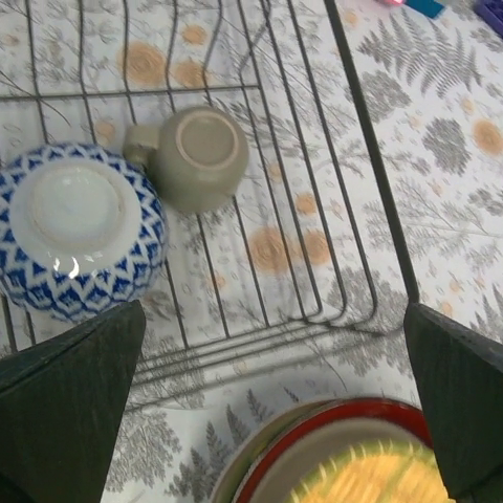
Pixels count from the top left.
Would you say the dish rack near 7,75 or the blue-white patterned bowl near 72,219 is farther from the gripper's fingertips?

The dish rack

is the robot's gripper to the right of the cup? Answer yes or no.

Yes

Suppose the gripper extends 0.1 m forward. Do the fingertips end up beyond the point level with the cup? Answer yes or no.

No

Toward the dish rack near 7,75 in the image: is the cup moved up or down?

Up

